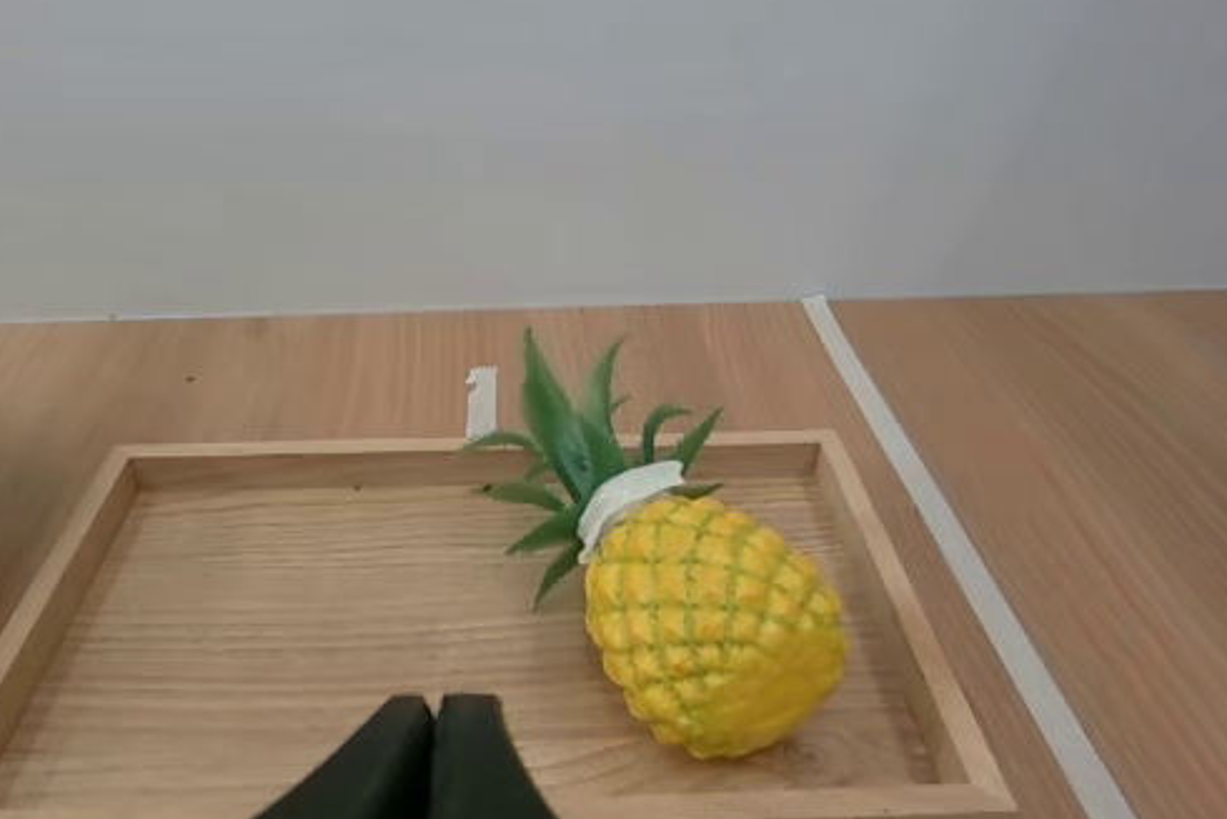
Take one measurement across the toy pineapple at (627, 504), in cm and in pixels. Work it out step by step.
Actual span ≈ 12.9 cm
Edge pixels: (524, 342), (777, 739)
Span in pixels = √((777 − 524)² + (739 − 342)²) = 471 px
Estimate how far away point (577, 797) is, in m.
0.243
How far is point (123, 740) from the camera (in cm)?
25.8
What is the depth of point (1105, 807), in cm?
24.5
